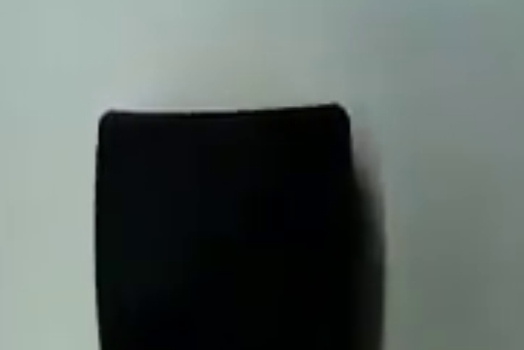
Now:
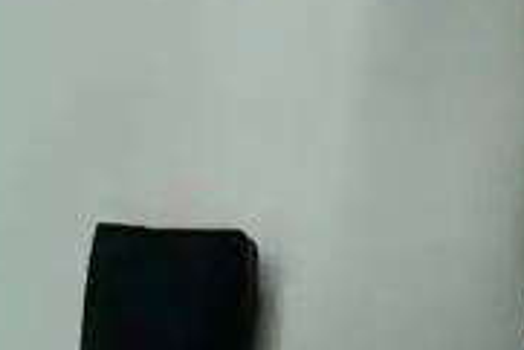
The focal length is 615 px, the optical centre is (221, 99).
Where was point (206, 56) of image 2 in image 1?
out of view
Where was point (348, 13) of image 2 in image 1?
out of view
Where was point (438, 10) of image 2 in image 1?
out of view
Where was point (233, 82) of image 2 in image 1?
out of view
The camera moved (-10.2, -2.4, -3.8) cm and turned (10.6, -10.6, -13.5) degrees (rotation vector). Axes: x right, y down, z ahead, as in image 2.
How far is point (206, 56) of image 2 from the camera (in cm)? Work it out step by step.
Same point in image 1: out of view, so can't triangulate
Depth by eye ≈ 25.0 cm
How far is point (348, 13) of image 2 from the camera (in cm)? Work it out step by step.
Same point in image 1: out of view, so can't triangulate
Depth by eye ≈ 24.7 cm
